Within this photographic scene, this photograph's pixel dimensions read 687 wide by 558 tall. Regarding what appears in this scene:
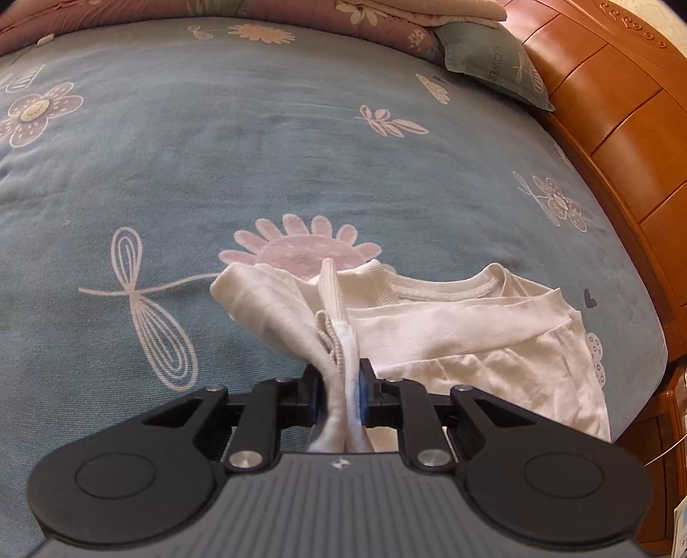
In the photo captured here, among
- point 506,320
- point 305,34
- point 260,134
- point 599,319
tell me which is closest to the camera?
point 506,320

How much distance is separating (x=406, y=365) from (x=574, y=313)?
0.30 metres

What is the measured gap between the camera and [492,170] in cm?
46.6

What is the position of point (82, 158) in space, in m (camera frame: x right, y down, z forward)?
(-0.266, -0.136, 0.229)

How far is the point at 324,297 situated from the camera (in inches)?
6.54

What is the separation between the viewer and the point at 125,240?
0.21 m

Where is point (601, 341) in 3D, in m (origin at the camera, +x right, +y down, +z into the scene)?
(0.397, 0.078, 0.360)

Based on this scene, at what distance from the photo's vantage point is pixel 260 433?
70 millimetres

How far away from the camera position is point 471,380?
23.7 centimetres

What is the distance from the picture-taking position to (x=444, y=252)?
0.32 meters

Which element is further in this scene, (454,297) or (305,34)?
(305,34)

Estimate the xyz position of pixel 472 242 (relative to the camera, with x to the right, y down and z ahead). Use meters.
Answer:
(0.154, -0.055, 0.346)

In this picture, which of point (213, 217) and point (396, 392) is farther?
point (213, 217)

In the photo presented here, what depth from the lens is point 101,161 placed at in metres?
0.24

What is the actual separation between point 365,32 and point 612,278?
829mm

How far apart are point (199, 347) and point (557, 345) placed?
1.130ft

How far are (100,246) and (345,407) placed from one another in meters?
0.23

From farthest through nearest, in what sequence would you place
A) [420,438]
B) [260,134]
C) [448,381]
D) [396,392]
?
[260,134]
[448,381]
[396,392]
[420,438]

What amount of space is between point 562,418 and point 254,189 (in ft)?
1.26

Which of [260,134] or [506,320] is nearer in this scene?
[506,320]

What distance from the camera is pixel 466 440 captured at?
7.4cm

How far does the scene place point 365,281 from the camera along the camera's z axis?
0.838 feet

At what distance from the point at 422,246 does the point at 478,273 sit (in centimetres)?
7.1
